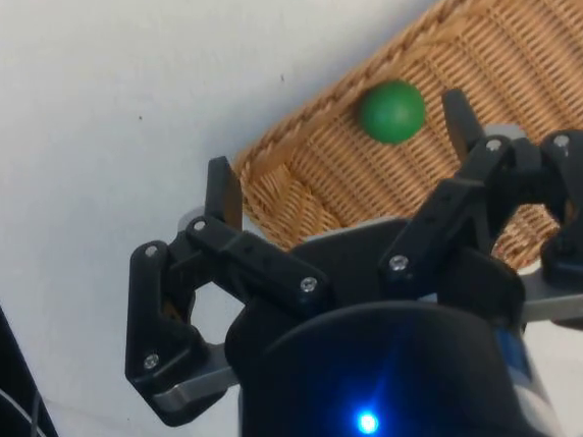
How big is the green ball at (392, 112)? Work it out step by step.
Actual size ≈ 4.2 cm
Edges: (359, 112), (424, 112)
Apparent size = 424 − 359 = 65 px
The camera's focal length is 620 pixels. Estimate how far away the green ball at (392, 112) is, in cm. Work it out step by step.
Depth = focal length × actual size / apparent size = 620 × 4.2 / 65 = 40.1 cm
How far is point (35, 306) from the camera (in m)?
0.604
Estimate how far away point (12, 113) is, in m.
0.490
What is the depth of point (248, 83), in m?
0.454
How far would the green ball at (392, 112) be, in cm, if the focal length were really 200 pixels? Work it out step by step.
Depth = focal length × actual size / apparent size = 200 × 4.2 / 65 = 12.9 cm
